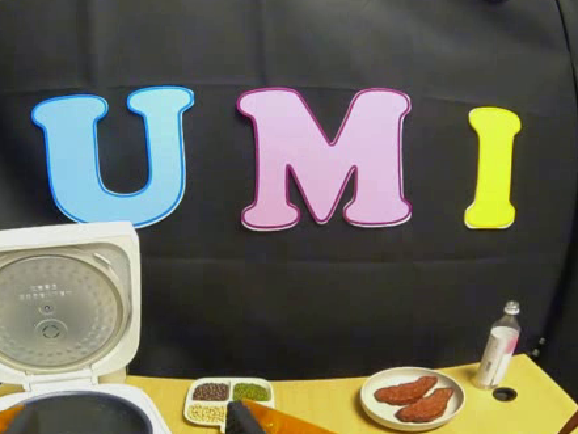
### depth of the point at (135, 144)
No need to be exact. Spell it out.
seventy-six centimetres

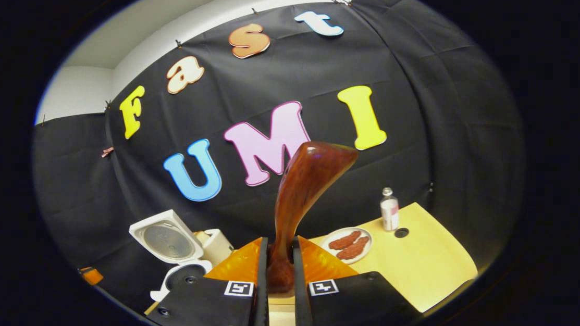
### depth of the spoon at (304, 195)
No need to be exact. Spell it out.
ten centimetres

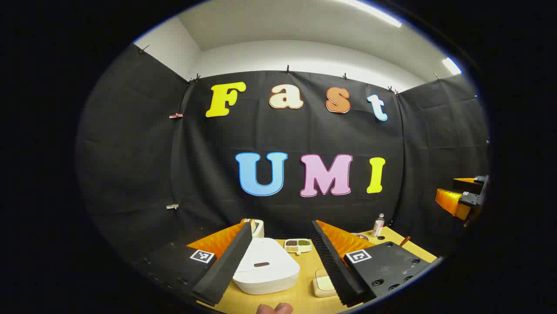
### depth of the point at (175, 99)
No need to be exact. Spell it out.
seventy-seven centimetres

